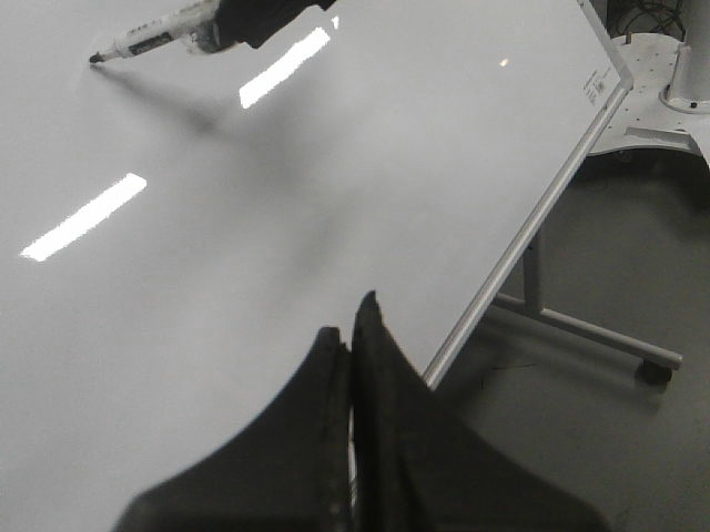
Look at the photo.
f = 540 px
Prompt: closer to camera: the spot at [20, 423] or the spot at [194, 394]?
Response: The spot at [20, 423].

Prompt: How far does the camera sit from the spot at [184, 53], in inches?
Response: 15.2 inches.

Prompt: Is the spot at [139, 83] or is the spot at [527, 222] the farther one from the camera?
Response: The spot at [527, 222].

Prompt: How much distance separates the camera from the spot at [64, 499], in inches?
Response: 12.3 inches.

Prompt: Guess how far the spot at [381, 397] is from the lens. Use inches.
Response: 3.6 inches.

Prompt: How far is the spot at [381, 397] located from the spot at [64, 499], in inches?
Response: 12.0 inches.

